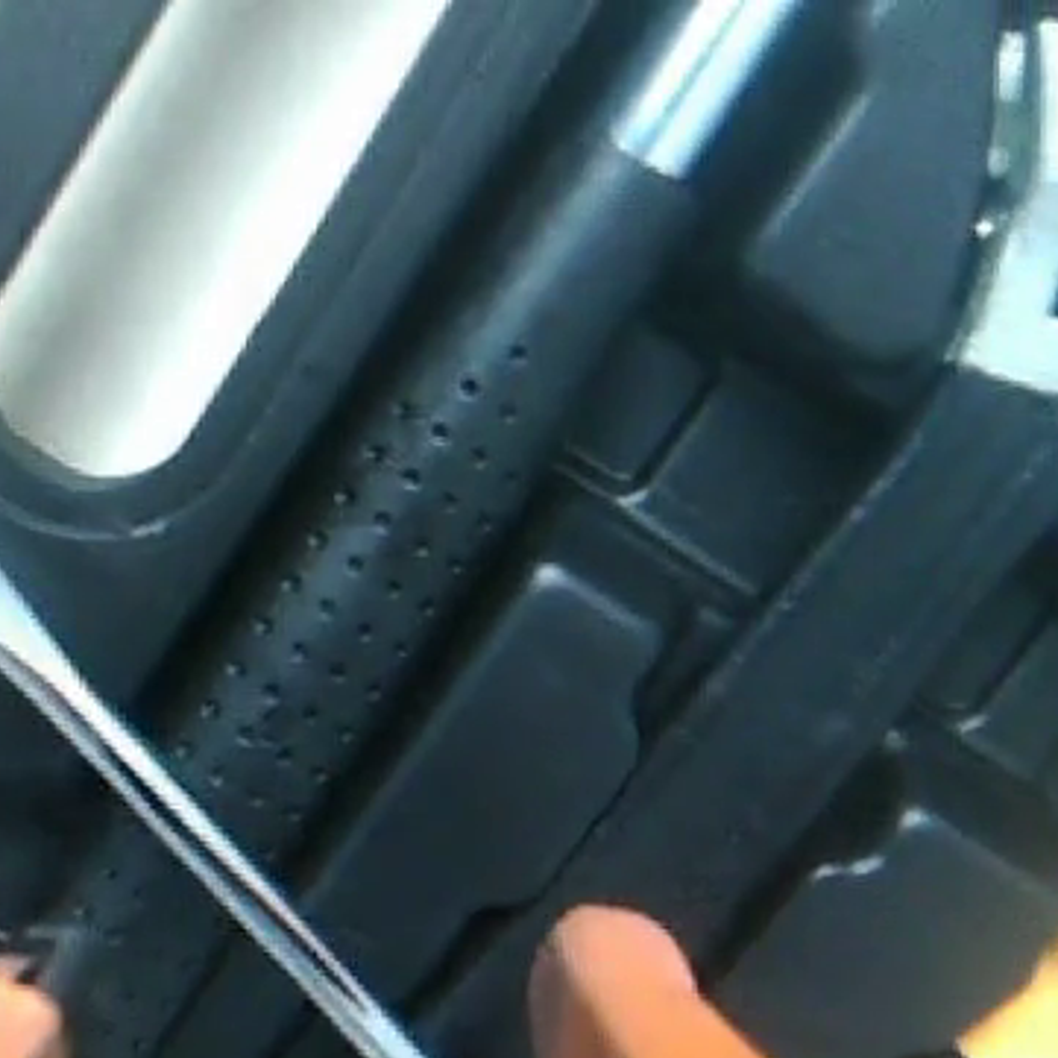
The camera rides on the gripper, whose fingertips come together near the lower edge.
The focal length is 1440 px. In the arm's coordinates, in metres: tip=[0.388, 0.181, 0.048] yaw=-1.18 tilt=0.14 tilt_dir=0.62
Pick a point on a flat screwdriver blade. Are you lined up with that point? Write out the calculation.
Flat screwdriver blade: pixel (133, 769)
Where the gripper would land: (330, 888)
Gap right in the picture ~ -0.020 m
Gap up in the picture ~ 0.015 m
Picture right, in the arm's axes = (cos(yaw), sin(yaw)) = (cos(-1.18), sin(-1.18)) = (0.381, -0.925)
Picture up, in the arm's axes = (-sin(yaw), cos(yaw)) = (0.925, 0.381)
Move = gap right * picture right + gap up * picture up = -0.020 * (0.381, -0.925) + 0.015 * (0.925, 0.381) = (0.006, 0.024) m
Goal = tip + move = (0.388, 0.181) + (0.006, 0.024) = (0.394, 0.205) m
Length of the move = sqrt(0.006**2 + 0.024**2) = 0.025 m
Lined up (within 0.02 m)? 0.025 >= 0.02, so no
